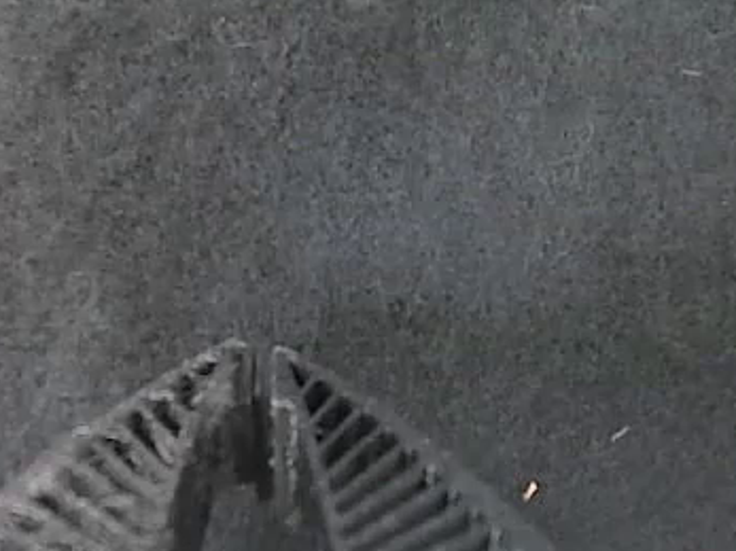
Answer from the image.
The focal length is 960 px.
### camera to the spot at pixel x=13, y=206 distance pls
140 mm

### Could you estimate how far the spot at pixel x=211, y=181 is from the camera?
141 mm

### Report the depth value at the spot at pixel x=11, y=454.
138 mm

### How far from the camera would you say the spot at pixel x=614, y=18 is?
144 mm

